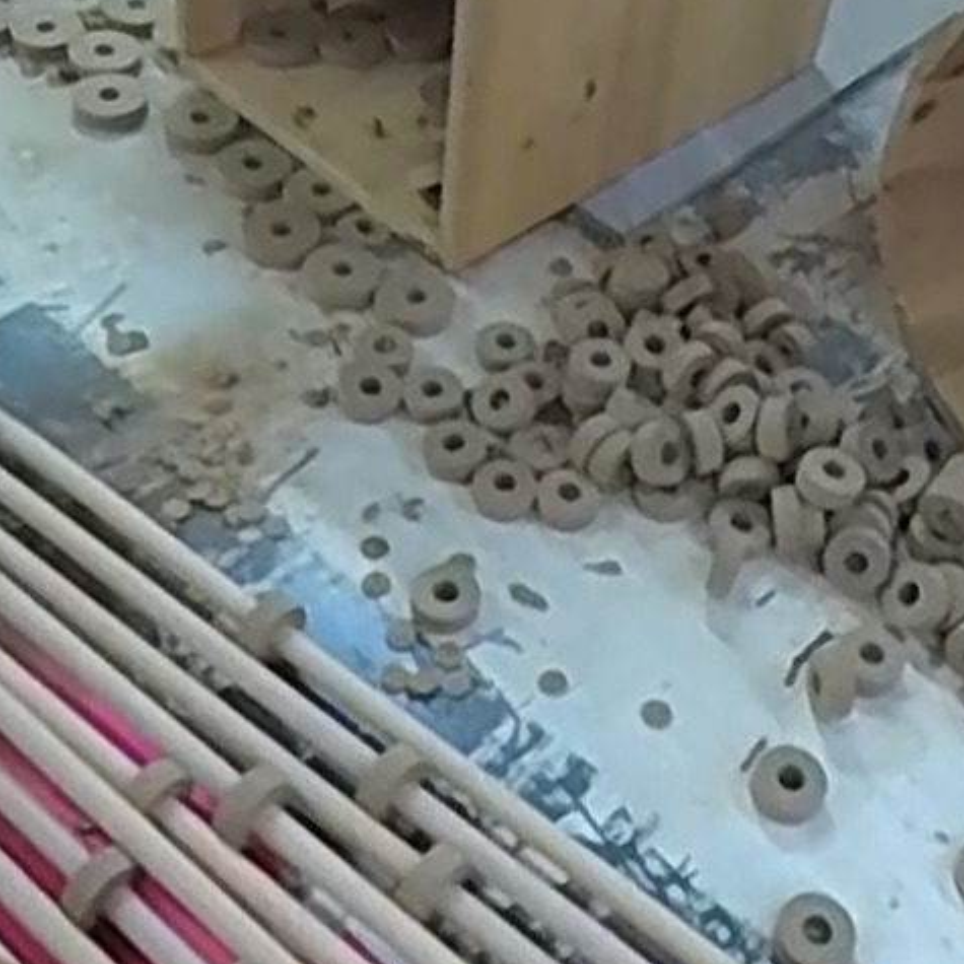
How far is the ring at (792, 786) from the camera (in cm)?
52.3
